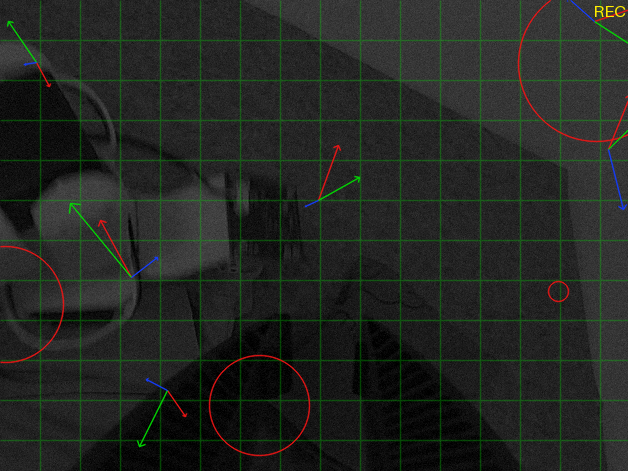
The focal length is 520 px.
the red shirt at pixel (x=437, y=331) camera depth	17 inches
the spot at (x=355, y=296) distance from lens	16 inches
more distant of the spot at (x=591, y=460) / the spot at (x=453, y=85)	the spot at (x=453, y=85)
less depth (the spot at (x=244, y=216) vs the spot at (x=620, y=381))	the spot at (x=244, y=216)
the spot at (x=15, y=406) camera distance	12 inches
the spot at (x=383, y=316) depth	16 inches
